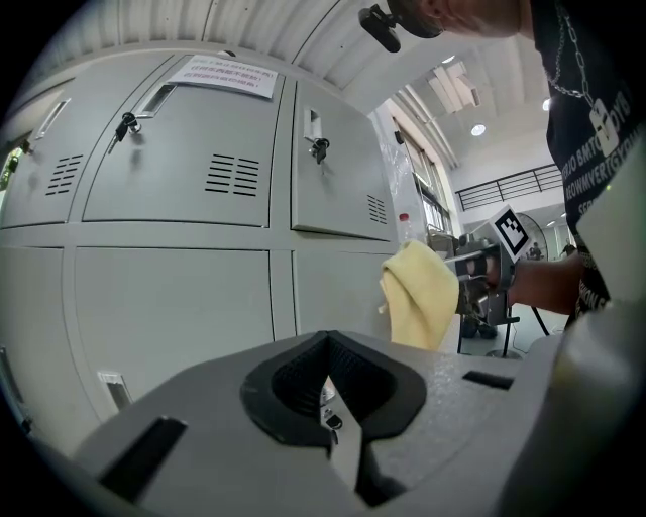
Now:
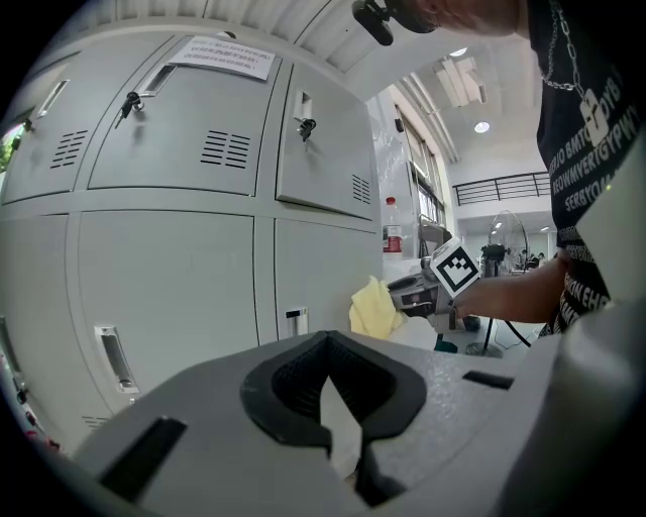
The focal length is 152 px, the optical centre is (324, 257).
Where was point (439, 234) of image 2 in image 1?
[448, 243]
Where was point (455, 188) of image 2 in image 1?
[458, 193]
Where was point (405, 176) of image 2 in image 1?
[410, 187]
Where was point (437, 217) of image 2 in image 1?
[443, 225]
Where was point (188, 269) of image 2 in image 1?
[198, 314]
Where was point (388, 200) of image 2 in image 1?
[401, 216]
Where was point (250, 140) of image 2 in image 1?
[260, 164]
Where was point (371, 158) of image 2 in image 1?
[383, 175]
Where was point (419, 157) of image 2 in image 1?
[420, 166]
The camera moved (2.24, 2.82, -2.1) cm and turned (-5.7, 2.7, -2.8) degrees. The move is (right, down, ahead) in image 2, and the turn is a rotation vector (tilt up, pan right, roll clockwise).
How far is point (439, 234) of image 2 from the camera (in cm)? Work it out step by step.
Same point in image 1: (448, 243)
Lens distortion: too large to triangulate
Depth ≈ 158.3 cm
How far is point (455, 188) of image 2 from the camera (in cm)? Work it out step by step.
Same point in image 1: (458, 193)
Lens distortion: too large to triangulate
Depth ≈ 448.5 cm
